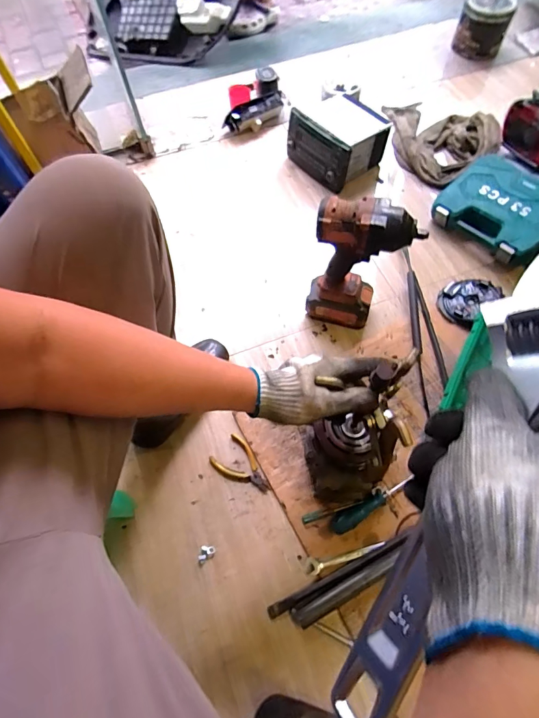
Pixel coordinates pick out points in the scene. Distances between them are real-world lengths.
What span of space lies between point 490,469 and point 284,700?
57.2 cm

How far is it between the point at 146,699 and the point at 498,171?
111.5 centimetres

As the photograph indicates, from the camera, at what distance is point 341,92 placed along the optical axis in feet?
3.568

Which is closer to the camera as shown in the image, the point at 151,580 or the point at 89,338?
the point at 89,338

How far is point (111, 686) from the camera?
10.06 inches

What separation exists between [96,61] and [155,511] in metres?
1.823

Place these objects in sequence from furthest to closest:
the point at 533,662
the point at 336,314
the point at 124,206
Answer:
the point at 336,314
the point at 124,206
the point at 533,662

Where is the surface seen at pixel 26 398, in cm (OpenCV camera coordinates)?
(-19.1, 3.1, 31.1)

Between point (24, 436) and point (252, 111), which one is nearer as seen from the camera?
point (24, 436)

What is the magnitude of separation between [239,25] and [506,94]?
1115 mm

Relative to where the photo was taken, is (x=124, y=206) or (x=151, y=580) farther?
(x=151, y=580)

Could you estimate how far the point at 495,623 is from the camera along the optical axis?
125 millimetres

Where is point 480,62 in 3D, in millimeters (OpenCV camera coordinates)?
(710, -998, 1332)

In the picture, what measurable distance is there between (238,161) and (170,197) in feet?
0.743

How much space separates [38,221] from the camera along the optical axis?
1.157ft

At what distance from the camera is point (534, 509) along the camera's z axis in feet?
0.457

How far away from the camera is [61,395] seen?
1.054ft

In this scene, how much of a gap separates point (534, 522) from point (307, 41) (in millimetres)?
1886

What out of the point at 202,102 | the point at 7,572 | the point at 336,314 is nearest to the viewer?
the point at 7,572

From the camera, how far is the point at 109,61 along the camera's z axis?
164.2 centimetres

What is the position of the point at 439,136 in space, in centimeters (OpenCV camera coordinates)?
(47.2, -61.8, 109.8)

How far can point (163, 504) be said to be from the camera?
690 mm

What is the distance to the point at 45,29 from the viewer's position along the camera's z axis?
5.940ft
